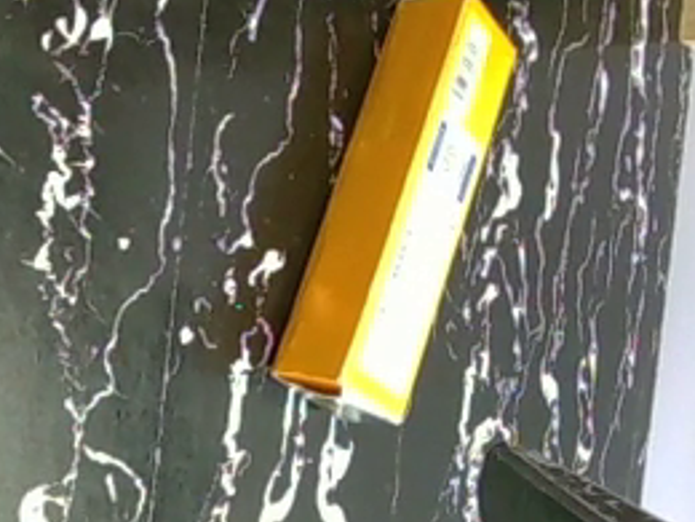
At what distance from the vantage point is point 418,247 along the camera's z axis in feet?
1.474

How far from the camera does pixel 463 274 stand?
0.567 metres

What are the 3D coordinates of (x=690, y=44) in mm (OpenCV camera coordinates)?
(244, -155, 804)

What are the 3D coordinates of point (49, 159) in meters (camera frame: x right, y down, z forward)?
(-0.099, -0.034, 0.339)

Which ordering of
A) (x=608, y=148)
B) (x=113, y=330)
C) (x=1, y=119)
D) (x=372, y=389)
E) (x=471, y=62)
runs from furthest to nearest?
1. (x=608, y=148)
2. (x=471, y=62)
3. (x=372, y=389)
4. (x=113, y=330)
5. (x=1, y=119)

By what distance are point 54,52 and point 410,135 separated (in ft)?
0.550

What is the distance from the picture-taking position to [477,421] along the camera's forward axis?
0.591 metres

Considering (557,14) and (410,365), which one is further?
(557,14)

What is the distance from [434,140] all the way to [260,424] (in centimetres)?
14.1

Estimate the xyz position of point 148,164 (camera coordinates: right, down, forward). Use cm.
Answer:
(-7.3, -3.5, 37.6)

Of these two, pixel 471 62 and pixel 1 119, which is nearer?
pixel 1 119

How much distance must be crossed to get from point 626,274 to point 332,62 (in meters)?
0.358

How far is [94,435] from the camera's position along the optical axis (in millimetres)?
363

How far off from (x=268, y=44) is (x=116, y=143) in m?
0.092

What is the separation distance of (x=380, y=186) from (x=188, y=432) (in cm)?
13.2

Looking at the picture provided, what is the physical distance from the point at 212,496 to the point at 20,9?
204 mm

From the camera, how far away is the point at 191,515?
0.407 metres

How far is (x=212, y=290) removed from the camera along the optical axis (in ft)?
1.341

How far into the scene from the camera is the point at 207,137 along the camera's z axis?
40.0cm

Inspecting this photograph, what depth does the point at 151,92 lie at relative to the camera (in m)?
0.375

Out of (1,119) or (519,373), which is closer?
(1,119)

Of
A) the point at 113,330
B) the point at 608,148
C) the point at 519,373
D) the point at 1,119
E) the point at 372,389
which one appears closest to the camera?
the point at 1,119

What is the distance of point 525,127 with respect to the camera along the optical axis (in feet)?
2.002
